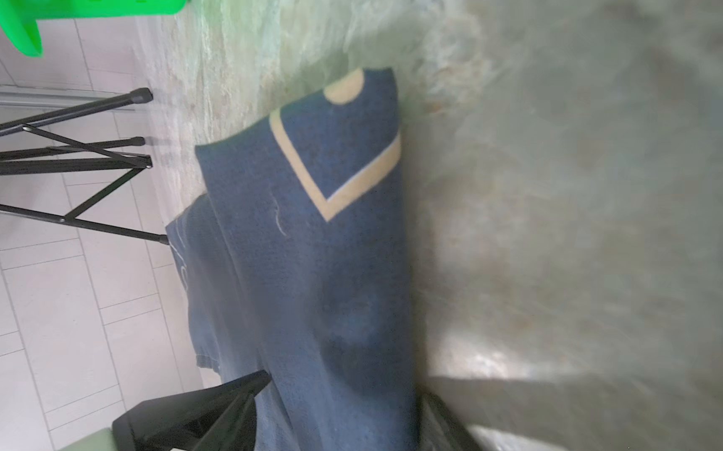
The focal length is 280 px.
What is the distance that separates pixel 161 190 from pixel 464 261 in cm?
66.8

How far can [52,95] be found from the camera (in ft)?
1.935

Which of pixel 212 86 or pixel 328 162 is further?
pixel 212 86

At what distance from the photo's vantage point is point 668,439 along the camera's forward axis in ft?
0.172

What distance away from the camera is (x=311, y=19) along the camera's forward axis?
4.09 inches

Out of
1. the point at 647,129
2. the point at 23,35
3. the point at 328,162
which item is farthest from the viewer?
the point at 23,35

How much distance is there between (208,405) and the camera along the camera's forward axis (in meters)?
0.182

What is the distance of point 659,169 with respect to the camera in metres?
0.048

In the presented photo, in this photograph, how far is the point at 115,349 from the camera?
0.636 metres

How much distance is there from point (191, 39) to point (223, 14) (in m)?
0.077

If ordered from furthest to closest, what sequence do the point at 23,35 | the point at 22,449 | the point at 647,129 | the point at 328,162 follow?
the point at 22,449
the point at 23,35
the point at 328,162
the point at 647,129

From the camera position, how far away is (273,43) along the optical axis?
0.126 m

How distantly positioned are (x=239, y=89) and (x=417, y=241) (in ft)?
0.464

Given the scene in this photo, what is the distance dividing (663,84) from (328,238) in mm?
69

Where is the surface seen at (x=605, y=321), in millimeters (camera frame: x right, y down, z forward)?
(45, 17, 56)

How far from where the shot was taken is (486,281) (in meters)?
0.072

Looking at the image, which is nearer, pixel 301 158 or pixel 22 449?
pixel 301 158

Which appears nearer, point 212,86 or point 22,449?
point 212,86

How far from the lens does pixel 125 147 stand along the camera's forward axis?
0.601 metres

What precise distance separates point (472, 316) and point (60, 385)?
93.1 centimetres

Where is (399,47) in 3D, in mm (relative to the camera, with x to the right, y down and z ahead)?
(10, -44, 79)

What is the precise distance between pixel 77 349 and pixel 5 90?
54.3 cm

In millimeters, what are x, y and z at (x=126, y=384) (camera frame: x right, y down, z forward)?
(-588, 370, 641)
